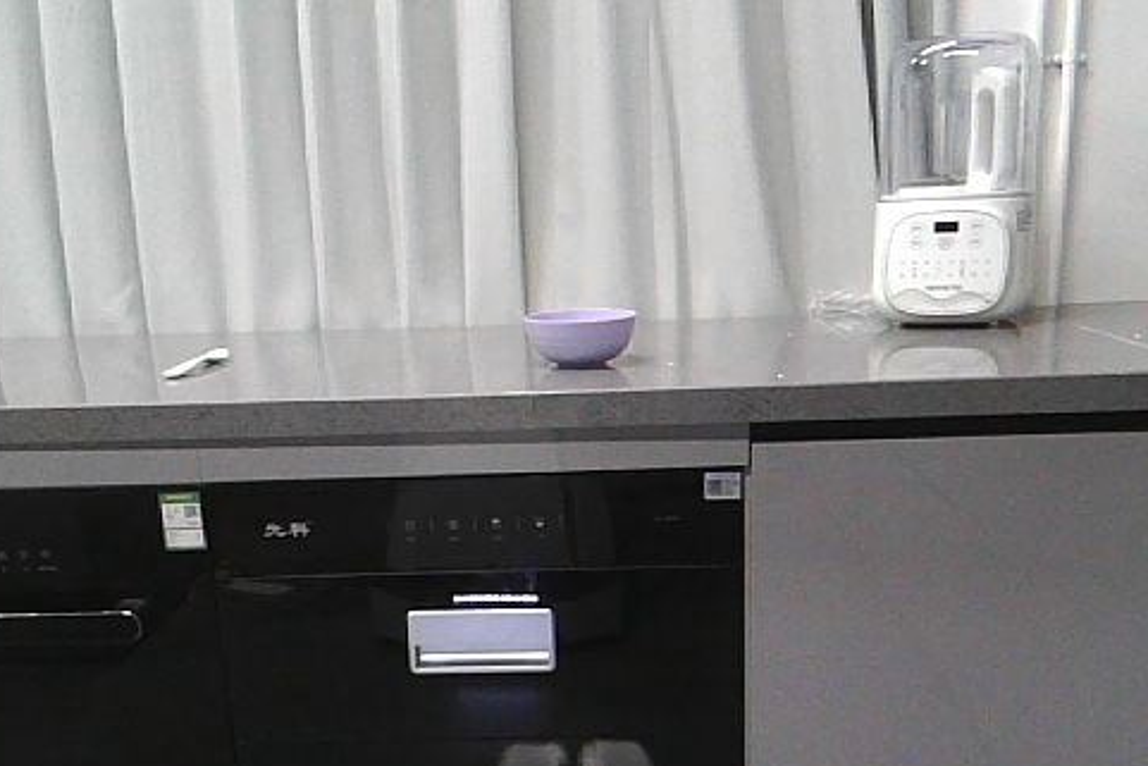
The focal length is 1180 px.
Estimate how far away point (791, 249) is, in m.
1.790
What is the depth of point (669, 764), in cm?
134.9
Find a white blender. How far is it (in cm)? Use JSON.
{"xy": [963, 101], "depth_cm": 153.9}
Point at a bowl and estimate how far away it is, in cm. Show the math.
Pixel: (569, 340)
Edge pixels: (528, 337), (628, 337)
Size in pixels = 628 - 528 = 100 px
True size ~ 11.3 cm
Depth = focal length * true size / size in pixels = 1180 * 11.3 / 100 = 133.3 cm
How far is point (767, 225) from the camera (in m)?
1.757
